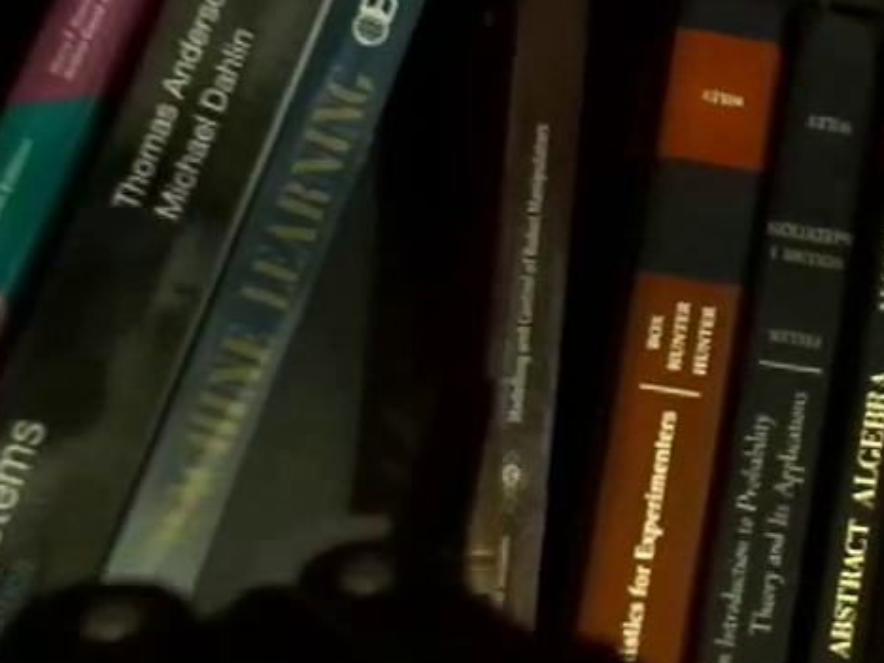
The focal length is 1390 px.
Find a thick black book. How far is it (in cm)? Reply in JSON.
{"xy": [106, 333], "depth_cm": 32.5}
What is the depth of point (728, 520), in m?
0.388
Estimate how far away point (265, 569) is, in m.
0.513
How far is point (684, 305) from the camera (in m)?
0.376
